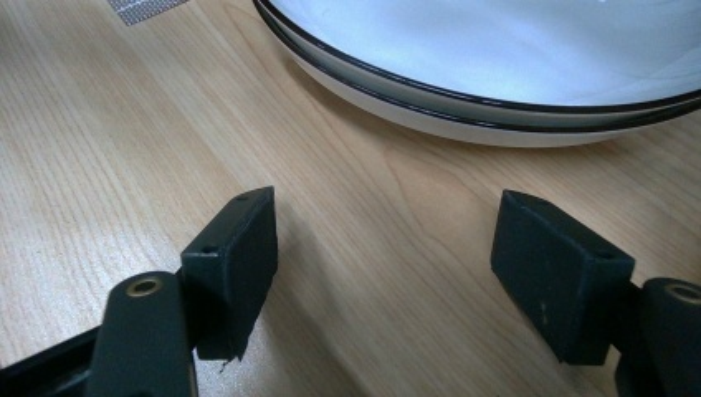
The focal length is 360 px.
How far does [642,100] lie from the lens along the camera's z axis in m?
0.101

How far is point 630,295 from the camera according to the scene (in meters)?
0.064

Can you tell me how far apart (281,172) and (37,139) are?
0.090 meters

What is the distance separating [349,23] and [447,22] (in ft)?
0.131

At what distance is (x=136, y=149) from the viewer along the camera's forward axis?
12.5 centimetres

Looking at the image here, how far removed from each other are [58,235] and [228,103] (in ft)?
0.229

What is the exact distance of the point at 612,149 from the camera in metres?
0.125

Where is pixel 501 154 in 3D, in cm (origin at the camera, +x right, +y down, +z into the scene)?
(5.2, -1.5, 12.4)

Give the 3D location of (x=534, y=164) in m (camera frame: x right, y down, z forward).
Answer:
(0.063, -0.011, 0.122)

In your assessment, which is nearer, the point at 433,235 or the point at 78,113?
the point at 433,235

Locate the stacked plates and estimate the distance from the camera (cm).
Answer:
(496,75), 13.0 cm

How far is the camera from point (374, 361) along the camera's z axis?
92 millimetres

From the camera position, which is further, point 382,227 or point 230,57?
point 230,57

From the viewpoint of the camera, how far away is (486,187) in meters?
0.117

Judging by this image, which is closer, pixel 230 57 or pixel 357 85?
pixel 357 85

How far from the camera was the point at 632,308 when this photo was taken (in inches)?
2.43

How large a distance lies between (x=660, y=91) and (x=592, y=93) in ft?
0.068

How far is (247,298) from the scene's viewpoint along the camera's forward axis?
0.072 m
